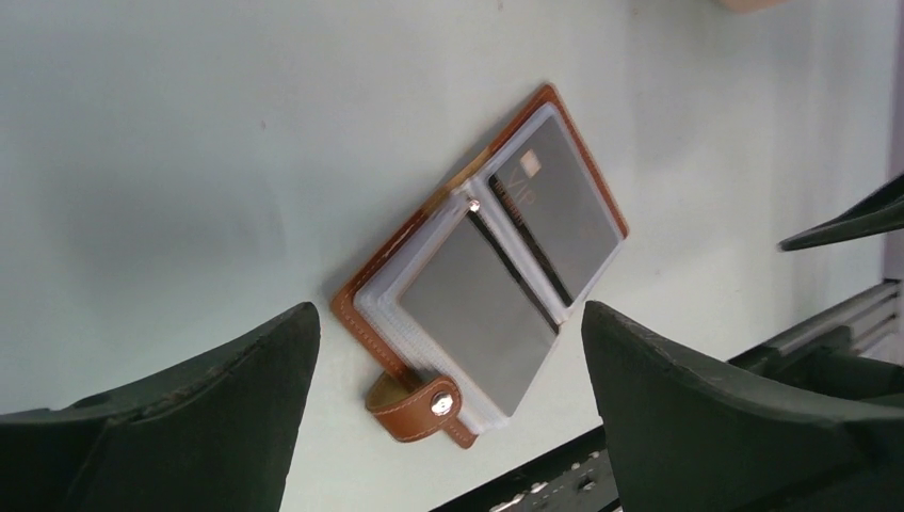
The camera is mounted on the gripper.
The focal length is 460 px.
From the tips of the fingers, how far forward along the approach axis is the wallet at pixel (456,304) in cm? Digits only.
2.6

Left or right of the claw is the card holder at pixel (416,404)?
left

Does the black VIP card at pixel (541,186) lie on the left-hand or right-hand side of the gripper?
right

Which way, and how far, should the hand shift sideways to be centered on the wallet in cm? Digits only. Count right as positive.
0.3

